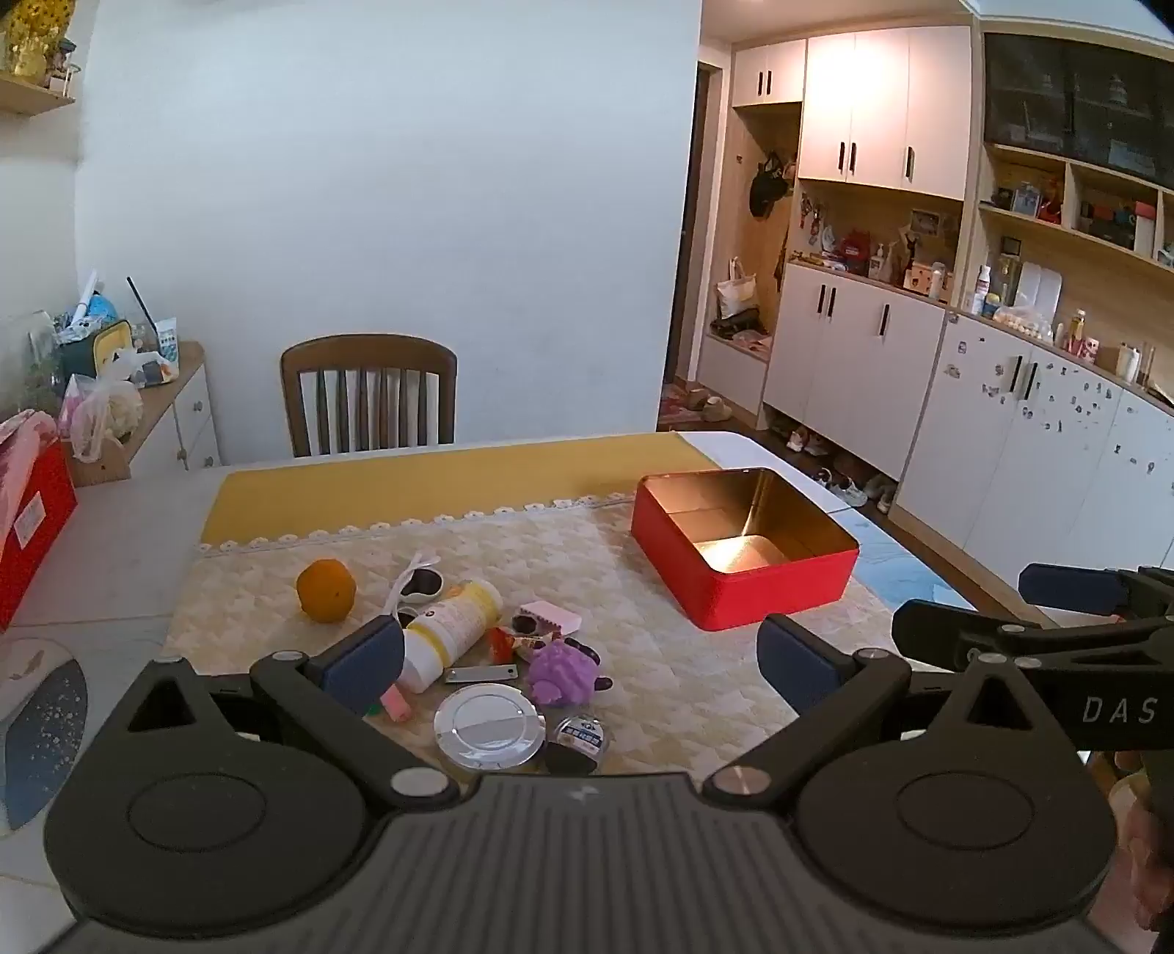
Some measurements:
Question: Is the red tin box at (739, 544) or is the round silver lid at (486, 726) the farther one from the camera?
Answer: The red tin box.

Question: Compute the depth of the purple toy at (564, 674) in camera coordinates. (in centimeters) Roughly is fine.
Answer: The purple toy at (564, 674) sits about 37 centimeters away.

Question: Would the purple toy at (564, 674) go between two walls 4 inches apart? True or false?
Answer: true

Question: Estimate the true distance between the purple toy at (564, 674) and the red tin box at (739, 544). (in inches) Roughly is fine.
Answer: Around 13 inches.

